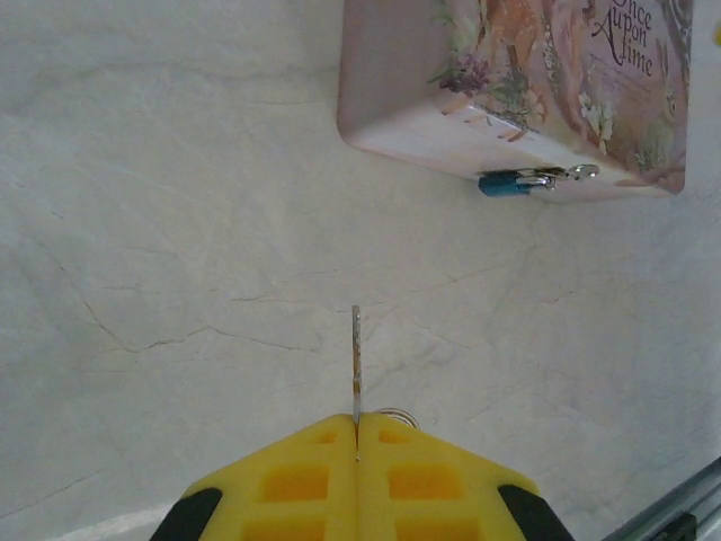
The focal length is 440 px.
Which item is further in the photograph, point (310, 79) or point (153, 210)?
point (310, 79)

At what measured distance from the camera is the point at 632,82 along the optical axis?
0.864 ft

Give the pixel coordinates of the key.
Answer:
(356,361)

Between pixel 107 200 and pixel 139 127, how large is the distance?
34 mm

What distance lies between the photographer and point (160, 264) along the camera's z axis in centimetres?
19.3

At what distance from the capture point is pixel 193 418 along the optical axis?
0.20 metres

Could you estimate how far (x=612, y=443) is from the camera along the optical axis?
0.43 meters

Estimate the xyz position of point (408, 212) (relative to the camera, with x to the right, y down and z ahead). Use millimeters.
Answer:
(34, -37, 275)

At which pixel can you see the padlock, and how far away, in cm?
(507, 183), 27.9 cm

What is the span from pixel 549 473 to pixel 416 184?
0.27 meters

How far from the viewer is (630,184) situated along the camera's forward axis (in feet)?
0.92

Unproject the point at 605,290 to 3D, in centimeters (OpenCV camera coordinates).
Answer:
(24.0, 1.7, 42.0)

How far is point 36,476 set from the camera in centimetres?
16.8

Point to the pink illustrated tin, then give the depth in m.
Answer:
(518, 79), 0.198 m

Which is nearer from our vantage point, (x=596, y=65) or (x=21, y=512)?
(x=21, y=512)

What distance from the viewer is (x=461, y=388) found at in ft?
1.00

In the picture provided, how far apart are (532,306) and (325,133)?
21.9 cm

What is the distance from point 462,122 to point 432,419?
0.620 ft

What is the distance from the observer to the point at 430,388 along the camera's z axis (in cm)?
28.9

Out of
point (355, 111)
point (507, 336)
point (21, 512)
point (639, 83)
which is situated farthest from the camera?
point (507, 336)
